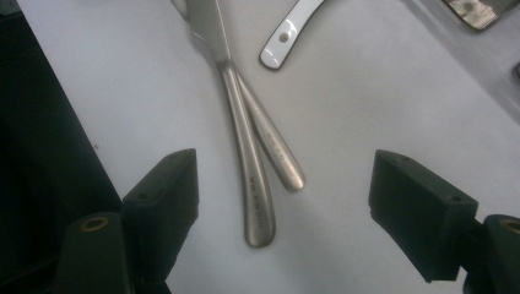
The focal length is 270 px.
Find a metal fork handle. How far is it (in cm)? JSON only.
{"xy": [259, 211], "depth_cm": 15.1}
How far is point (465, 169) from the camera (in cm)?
16.7
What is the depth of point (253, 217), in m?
0.151
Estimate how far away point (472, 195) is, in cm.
16.3
